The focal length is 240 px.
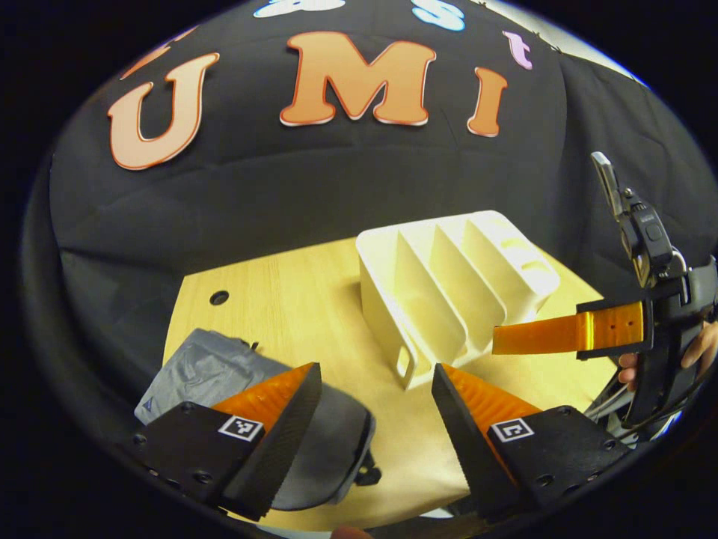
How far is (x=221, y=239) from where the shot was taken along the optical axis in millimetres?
576

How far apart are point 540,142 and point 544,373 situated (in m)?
0.946

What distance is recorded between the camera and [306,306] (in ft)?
1.681

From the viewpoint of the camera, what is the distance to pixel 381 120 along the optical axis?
0.465 m

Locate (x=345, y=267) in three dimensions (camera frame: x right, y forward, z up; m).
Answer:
(-0.034, 0.621, 0.006)

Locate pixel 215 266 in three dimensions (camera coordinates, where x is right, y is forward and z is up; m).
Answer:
(-0.438, 0.633, 0.010)

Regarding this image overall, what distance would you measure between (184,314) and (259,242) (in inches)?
12.24

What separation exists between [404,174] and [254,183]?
1.298 ft

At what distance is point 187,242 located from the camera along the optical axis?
0.535 m

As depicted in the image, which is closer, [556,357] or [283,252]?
[556,357]

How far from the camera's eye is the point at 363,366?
39.0 cm

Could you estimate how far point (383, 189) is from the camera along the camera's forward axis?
2.076 ft

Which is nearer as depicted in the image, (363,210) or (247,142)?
(247,142)

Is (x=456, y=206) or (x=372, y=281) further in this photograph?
(x=456, y=206)

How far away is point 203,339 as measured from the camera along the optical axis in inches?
15.05

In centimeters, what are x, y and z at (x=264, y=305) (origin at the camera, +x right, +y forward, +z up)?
(-21.9, 51.7, -9.2)

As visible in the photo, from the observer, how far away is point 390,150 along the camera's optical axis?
21.35 inches

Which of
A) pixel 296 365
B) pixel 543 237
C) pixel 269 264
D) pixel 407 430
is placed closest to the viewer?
pixel 407 430

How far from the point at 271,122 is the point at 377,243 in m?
0.382

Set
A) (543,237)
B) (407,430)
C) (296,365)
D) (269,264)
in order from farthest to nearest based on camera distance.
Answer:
1. (543,237)
2. (269,264)
3. (296,365)
4. (407,430)

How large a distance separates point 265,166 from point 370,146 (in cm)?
25.8

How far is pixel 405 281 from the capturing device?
17.33 inches

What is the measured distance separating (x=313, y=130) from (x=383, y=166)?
0.219m
